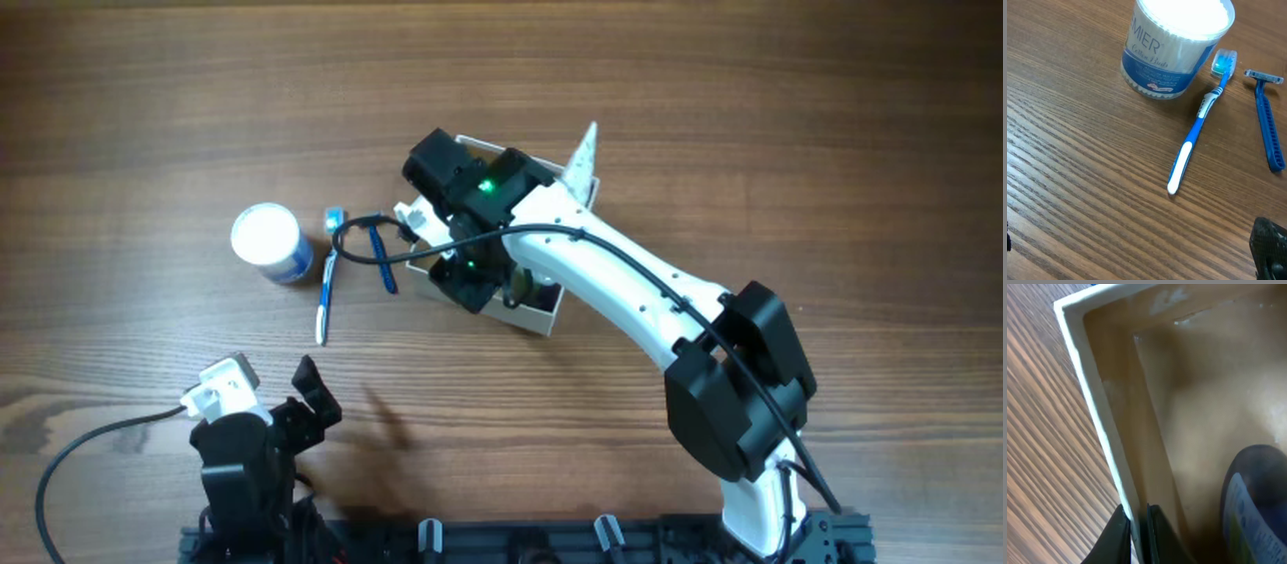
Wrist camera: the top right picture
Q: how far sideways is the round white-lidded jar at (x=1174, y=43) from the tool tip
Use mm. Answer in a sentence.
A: Relative to the jaws, the side-to-side position of the round white-lidded jar at (x=1174, y=43) is 33 mm to the right.
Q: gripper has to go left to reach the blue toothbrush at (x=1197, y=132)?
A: No
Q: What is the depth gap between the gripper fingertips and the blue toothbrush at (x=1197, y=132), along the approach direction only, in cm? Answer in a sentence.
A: Moving straight along its axis, the tool tip reaches the level of the blue toothbrush at (x=1197, y=132) after 13.7 cm.
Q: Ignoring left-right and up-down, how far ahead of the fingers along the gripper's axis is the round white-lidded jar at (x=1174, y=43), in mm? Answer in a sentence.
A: The forward distance from the fingertips along the approach axis to the round white-lidded jar at (x=1174, y=43) is 132 mm.
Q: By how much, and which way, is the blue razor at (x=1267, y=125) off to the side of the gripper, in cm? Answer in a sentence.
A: Seen from the wrist camera, the blue razor at (x=1267, y=125) is offset from the fingertips by 13.7 cm to the right.
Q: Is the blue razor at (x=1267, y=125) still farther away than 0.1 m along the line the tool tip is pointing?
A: Yes
